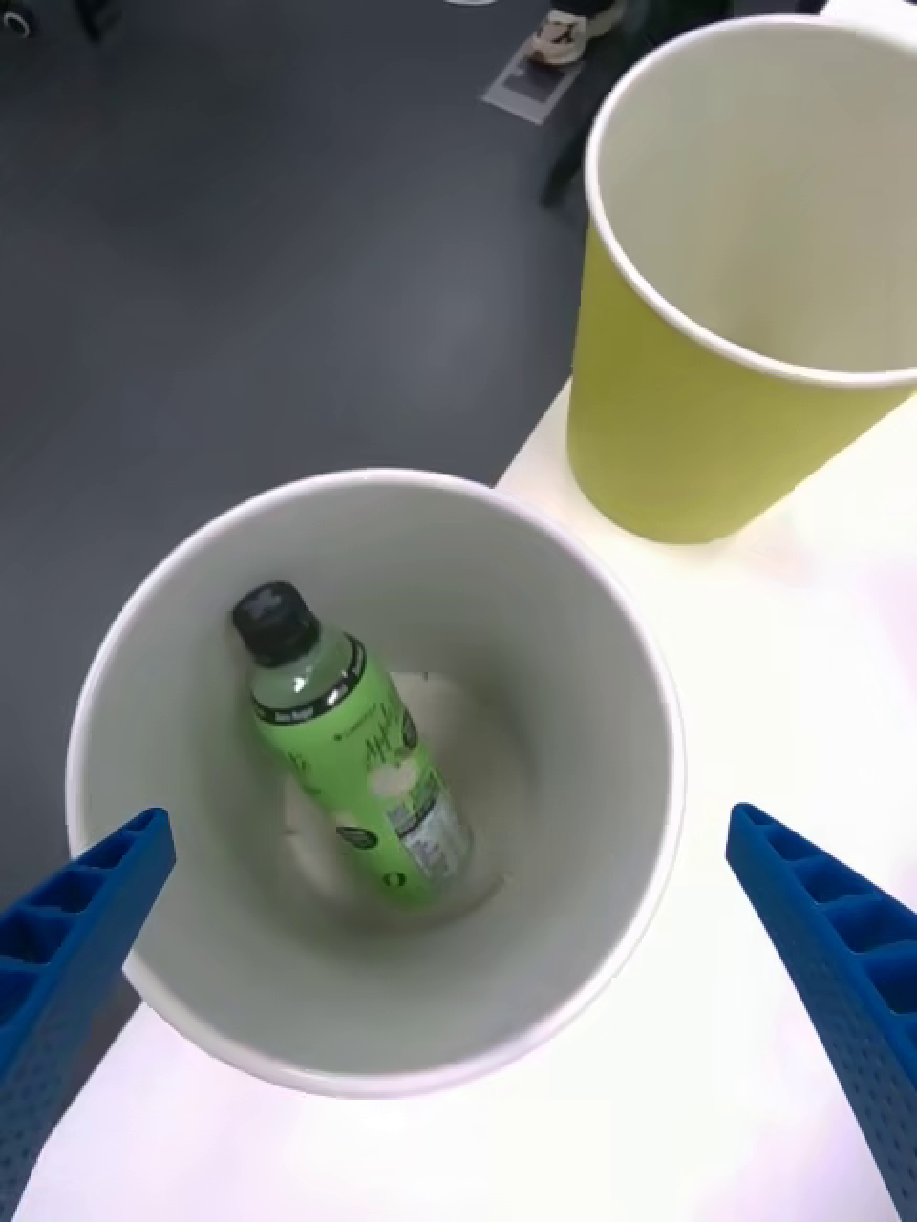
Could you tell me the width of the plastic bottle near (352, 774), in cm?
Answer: 5.9 cm
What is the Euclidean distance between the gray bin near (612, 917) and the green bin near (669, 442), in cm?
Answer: 24.3 cm
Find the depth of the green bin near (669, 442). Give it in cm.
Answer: 38.9 cm
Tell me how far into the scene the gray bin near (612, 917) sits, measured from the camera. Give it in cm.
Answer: 25.2 cm
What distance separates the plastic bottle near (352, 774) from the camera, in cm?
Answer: 33.0 cm
